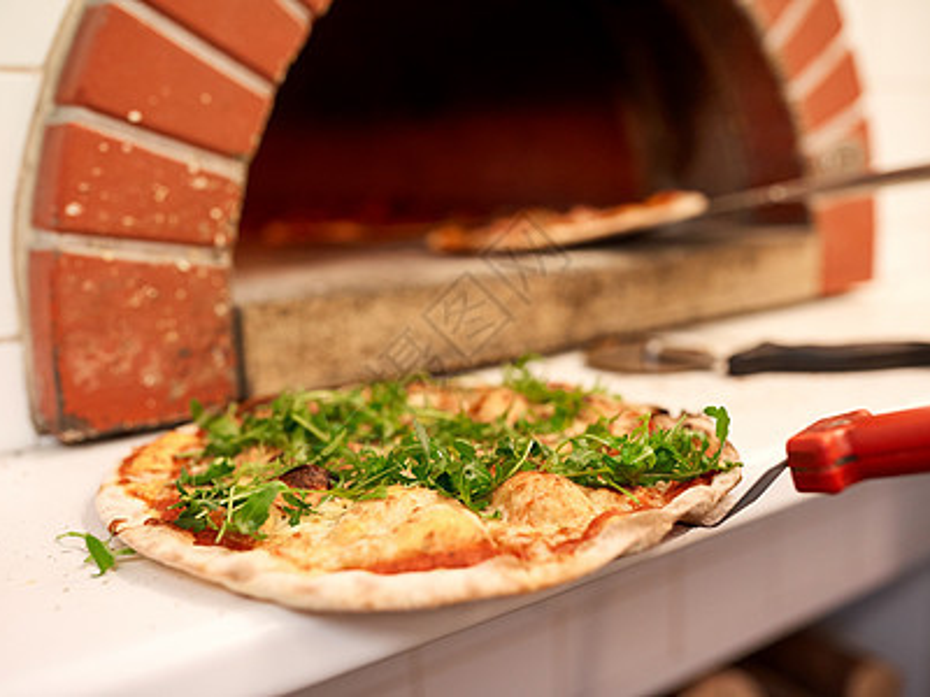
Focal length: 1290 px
wondering how long the pizza at 417,489 is
[A] 0.178 metres [B] 0.281 metres
=> B
I'd like the distance from the camera to the pizza at 417,489.
[A] 0.133 metres [B] 0.556 metres [C] 0.272 metres
=> B
How far does the metal tool handle at 835,356 lie from the point of view of this shot?
[A] 1.635 metres [B] 0.795 metres
=> B
